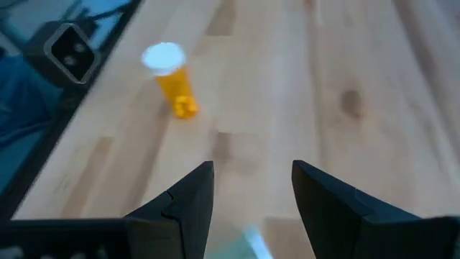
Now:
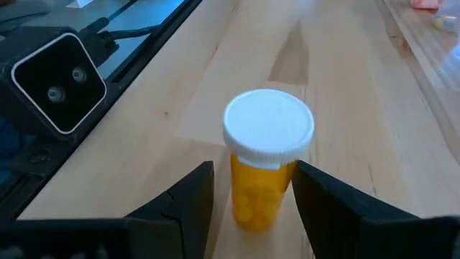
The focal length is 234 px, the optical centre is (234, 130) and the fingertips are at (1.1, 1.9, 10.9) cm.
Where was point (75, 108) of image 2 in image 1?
[80, 68]
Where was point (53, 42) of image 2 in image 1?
[62, 30]
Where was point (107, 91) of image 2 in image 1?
[96, 57]
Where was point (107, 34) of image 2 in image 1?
[91, 18]
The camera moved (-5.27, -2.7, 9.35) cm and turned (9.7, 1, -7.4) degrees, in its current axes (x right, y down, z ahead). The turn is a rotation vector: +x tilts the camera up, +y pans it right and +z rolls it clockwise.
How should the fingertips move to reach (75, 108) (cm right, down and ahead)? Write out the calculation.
In image 1: (80, 68)
Lens distortion: small, but the point shifts too little to triangulate reliably
Estimated depth ≈ 12.9 cm
Right of the camera = (x - centre x) · depth / focal length = (75 - 234) · 12.9 / 234 = -8.8 cm
Down from the camera = (y - centre y) · depth / focal length = (108 - 130) · 12.9 / 234 = -1.2 cm
Offset = (right, down, depth) - fingertips = (-8.8, -1.2, 12.9) - (1.1, 1.9, 10.9) = (-9.9, -3.1, 2.0) cm
Between the fingers? no
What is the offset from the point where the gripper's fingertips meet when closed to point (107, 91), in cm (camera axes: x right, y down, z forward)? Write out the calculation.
In image 1: (96, 57)
Lens distortion: small
Corrected for the turn = (96, 57) rotated by (-9.7, -1, 7.4) degrees = (104, 81)
Shift in y = 81 - 91 = -10 px
Pixels from centre = 81 - 130 = -49 px
Depth = (focal length · move down - pixels from centre · move ahead) / shift = (234 · (-2.7) - (-49) · 9.35) / (-10) = (-631.8 - (-458.15)) / (-10) = -173.65 / (-10) = 17.4 cm
Right of the camera ≈ -9.6 cm
Down from the camera ≈ -2.9 cm
Offset = (right, down, depth) - fingertips = (-9.6, -2.9, 17.4) - (1.1, 1.9, 10.9) = (-10.7, -4.8, 6.5) cm
Between the fingers? no
